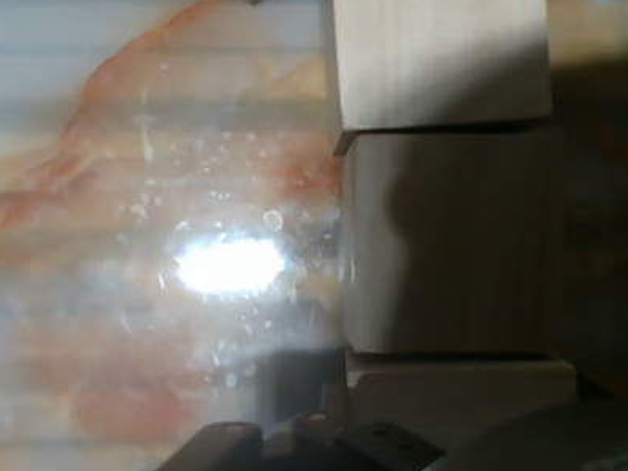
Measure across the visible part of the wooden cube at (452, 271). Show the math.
Physical span ≈ 6.0 cm
Edges: (452, 135), (452, 352)
Apparent span = 352 - 135 = 217 px
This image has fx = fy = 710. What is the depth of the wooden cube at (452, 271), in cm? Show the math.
Depth = focal length × physical span / apparent span = 710 × 6.0 / 217 = 19.6 cm
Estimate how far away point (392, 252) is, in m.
0.197
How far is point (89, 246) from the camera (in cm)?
25.0
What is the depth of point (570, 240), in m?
0.257
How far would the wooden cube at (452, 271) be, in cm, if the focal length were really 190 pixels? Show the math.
Depth = focal length × physical span / apparent span = 190 × 6.0 / 217 = 5.3 cm
